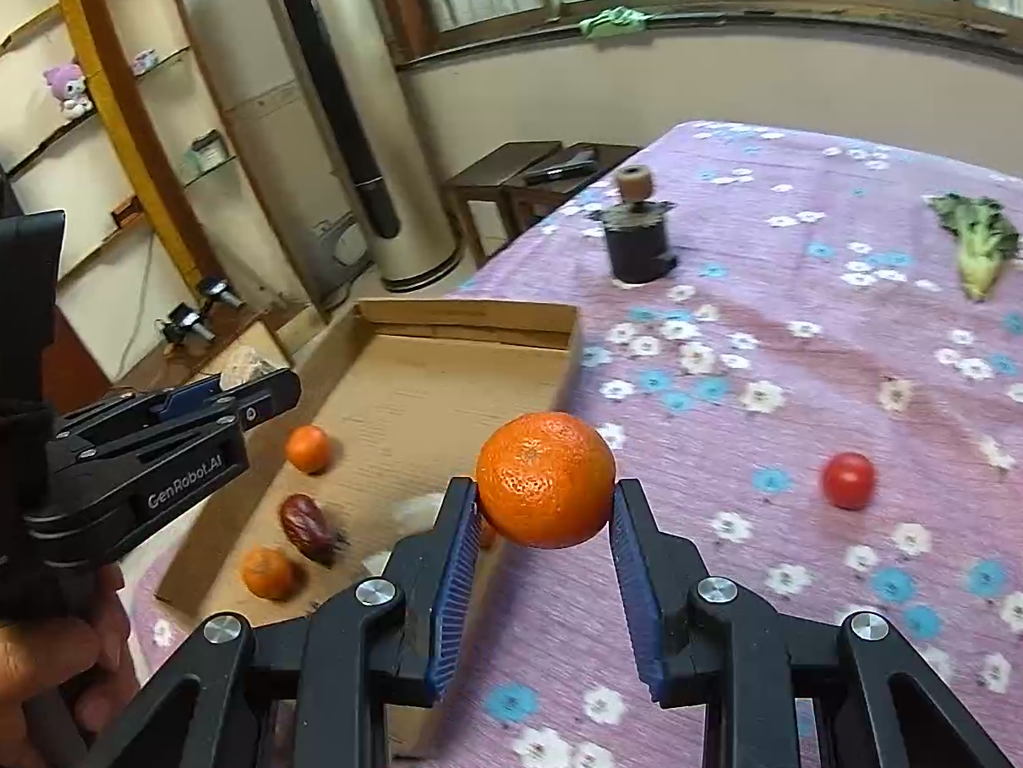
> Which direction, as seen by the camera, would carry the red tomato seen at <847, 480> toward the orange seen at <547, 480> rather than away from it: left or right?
left
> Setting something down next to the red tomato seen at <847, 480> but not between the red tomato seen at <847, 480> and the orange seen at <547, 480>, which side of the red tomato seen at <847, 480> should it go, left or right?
right
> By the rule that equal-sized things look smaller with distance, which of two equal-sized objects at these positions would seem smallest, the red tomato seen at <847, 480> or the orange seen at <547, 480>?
the red tomato
